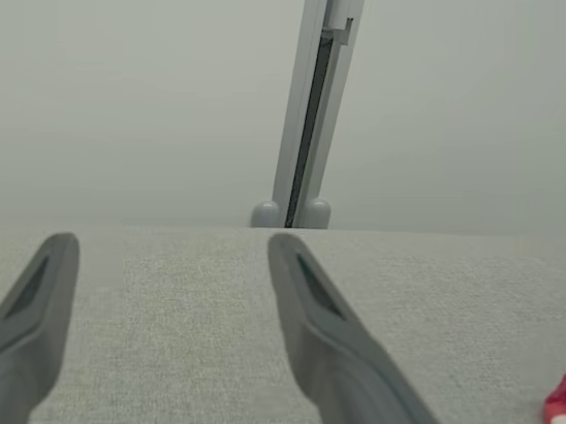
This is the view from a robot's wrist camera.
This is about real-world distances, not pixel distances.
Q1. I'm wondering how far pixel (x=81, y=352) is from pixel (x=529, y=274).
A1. About 0.333 m

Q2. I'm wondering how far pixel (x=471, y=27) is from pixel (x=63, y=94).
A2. About 0.554 m

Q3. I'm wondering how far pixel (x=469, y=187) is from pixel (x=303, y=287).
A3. About 0.822 m

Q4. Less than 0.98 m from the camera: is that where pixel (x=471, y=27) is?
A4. Yes

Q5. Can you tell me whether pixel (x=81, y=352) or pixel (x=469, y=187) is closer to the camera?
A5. Pixel (x=81, y=352)

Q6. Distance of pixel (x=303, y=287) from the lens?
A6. About 0.091 m

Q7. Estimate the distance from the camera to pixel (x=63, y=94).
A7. About 0.613 m

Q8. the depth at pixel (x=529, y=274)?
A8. About 0.415 m

